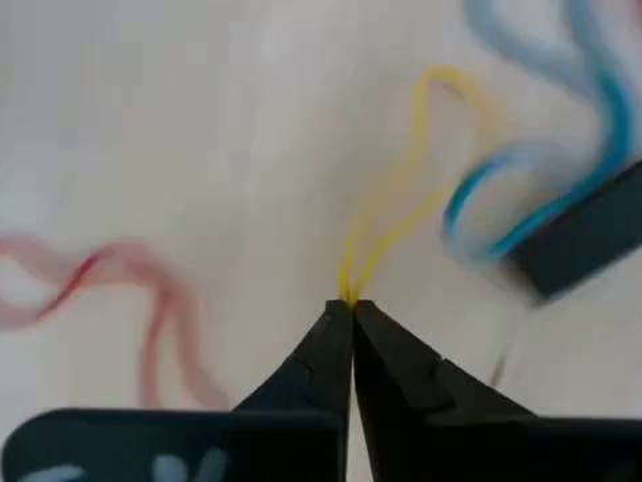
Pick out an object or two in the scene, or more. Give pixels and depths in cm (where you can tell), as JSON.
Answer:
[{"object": "thin yellow rubber band", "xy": [407, 176]}, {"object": "red band", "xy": [67, 273]}, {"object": "blue band", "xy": [541, 149]}, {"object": "small black block", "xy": [607, 221], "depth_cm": 13.2}]

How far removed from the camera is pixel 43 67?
5.71 inches

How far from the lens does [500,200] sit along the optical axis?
145 mm

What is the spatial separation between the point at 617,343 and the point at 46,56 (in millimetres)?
219

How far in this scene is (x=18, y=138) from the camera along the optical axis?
14.9 centimetres

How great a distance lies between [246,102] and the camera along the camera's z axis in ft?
0.47

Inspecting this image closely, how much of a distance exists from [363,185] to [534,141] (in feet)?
0.18

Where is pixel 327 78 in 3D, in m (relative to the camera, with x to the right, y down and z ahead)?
(0.002, -0.053, 0.142)

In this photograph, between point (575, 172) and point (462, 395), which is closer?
point (462, 395)

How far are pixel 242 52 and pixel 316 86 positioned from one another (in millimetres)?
27

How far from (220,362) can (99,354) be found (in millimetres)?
47

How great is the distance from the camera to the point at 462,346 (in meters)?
0.15

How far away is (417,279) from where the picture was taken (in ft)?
0.49

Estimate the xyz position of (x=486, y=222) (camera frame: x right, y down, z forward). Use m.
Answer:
(0.054, -0.006, 0.146)

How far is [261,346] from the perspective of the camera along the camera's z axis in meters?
0.16

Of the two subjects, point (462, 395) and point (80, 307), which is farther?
point (80, 307)

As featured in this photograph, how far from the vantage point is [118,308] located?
0.16 metres

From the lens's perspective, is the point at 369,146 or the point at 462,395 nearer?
the point at 462,395
